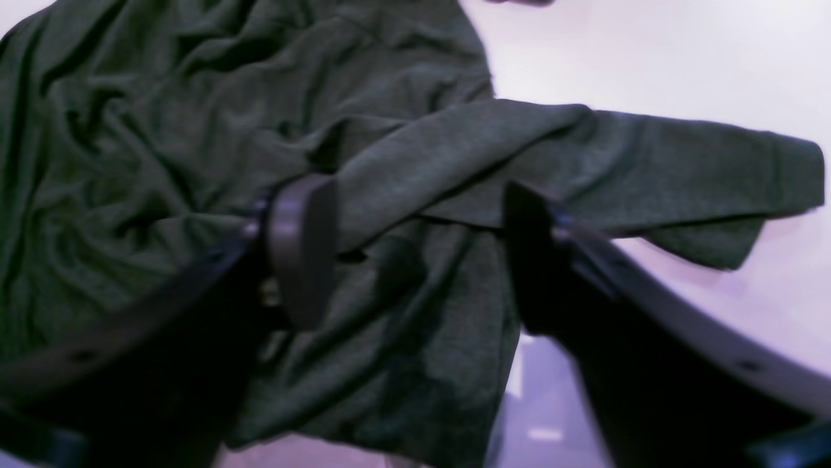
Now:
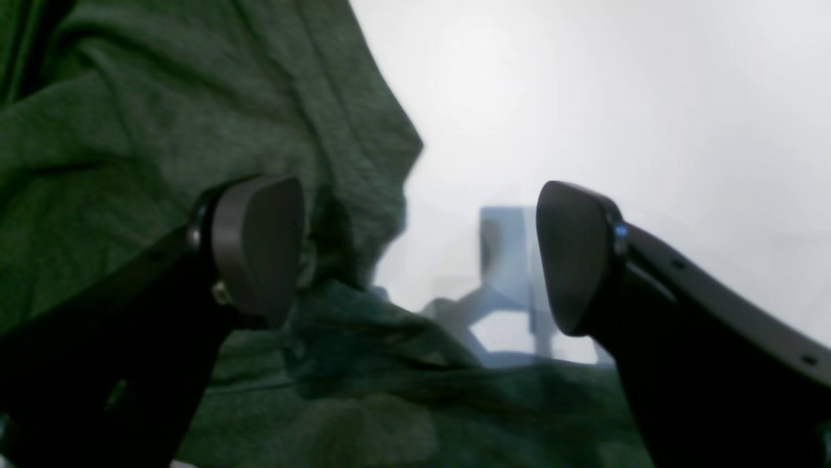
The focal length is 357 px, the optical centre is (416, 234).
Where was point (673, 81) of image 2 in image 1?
[635, 107]
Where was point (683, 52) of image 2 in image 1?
[635, 91]
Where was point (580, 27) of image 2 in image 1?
[568, 90]
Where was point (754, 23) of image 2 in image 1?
[670, 68]
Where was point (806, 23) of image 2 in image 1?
[700, 61]
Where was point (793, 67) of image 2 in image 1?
[704, 85]
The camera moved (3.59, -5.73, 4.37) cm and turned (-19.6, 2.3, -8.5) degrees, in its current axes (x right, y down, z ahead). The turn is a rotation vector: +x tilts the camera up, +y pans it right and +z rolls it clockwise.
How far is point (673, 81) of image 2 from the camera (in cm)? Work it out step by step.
Same point in image 1: (635, 107)
Lens distortion: small
With the camera's turn undone = (635, 107) rotated by (19.6, -2.3, 8.5) degrees = (683, -7)
Disparity in y = -7 - 81 = -88 px
Pixels from centre = -7 - 234 = -241 px
Depth = (focal length × move down - pixels from centre × move ahead) / disparity = (357 × (-5.73) - (-241) × 4.37) / (-88) = (-2045.61 - (-1053.17)) / (-88) = -992.44 / (-88) = 11.3 cm
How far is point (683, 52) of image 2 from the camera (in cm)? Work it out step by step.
Same point in image 1: (635, 91)
Lens distortion: small
With the camera's turn undone = (635, 91) rotated by (19.6, -2.3, 8.5) degrees = (691, -29)
Disparity in y = -29 - 52 = -81 px
Pixels from centre = -29 - 234 = -263 px
Depth = (focal length × move down - pixels from centre × move ahead) / disparity = (357 × (-5.73) - (-263) × 4.37) / (-81) = (-2045.61 - (-1149.31)) / (-81) = -896.3 / (-81) = 11.1 cm
